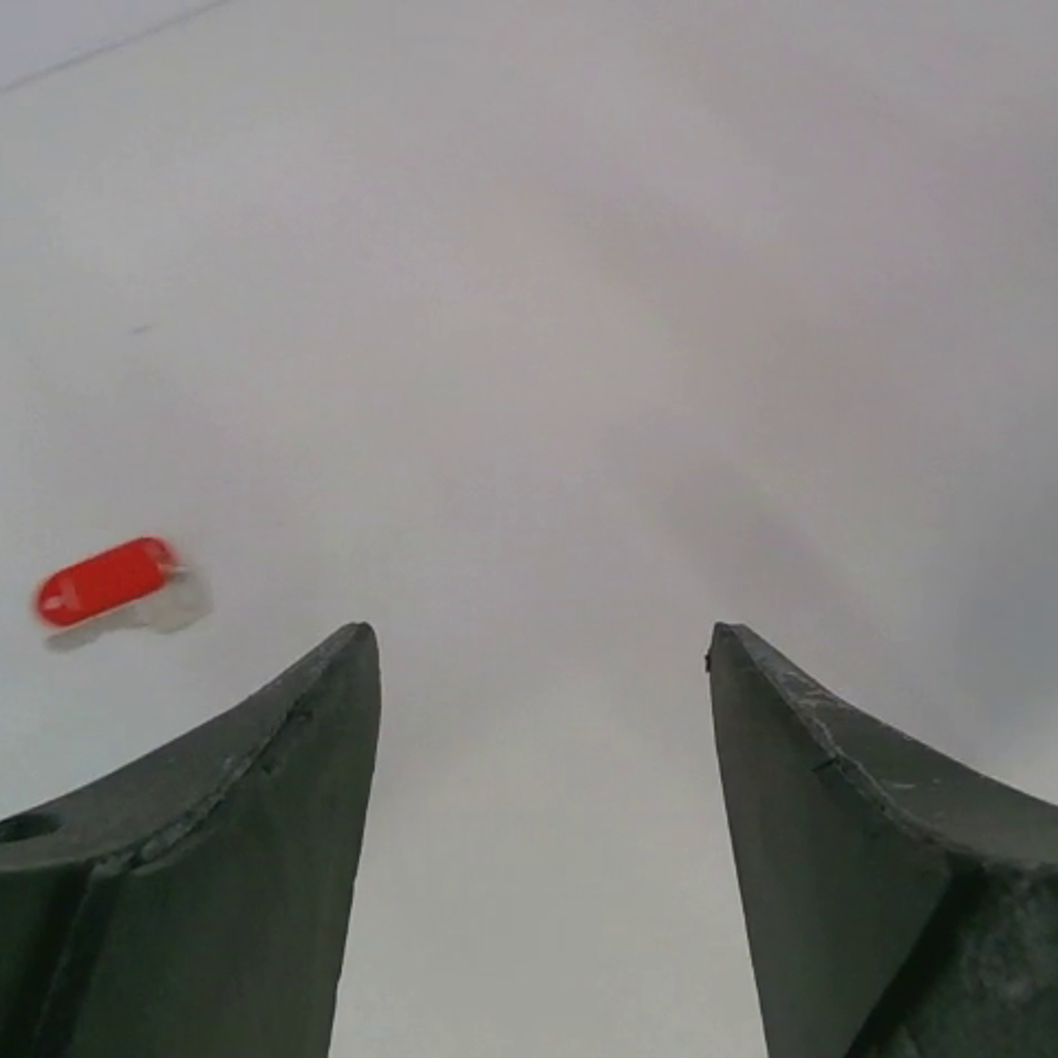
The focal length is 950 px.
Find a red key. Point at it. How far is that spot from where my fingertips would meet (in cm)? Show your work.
Where the fingertips would meet: at (542, 647), depth ≈ 14.9 cm
Red key: at (131, 571), depth ≈ 33.0 cm
Ahead = object depth − fingertip depth = 33.0 − 14.9 = 18.1 cm
Right of the fingertips ≈ -14.6 cm
Down from the fingertips ≈ -0.5 cm
Straight-line distance = √(ahead² + right² + down²) = √(18.1² + (-14.6)² + (-0.5)²) = 23.3 cm
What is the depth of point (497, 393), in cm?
38.3
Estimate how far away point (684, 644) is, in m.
0.333
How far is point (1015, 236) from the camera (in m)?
0.438
